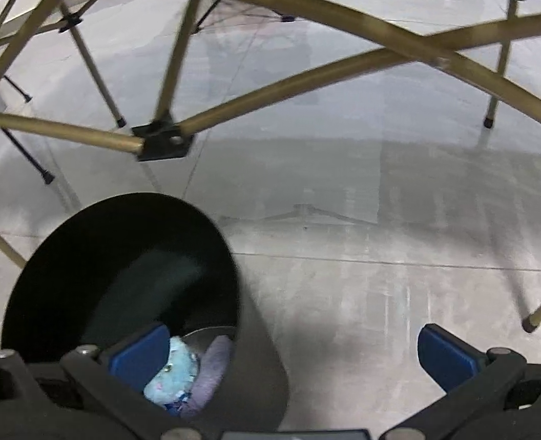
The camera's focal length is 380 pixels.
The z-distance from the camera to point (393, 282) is 50.9 cm.
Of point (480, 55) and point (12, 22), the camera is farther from point (12, 22).
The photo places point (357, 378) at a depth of 44.1 cm.
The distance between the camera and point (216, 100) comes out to 83.2 cm.
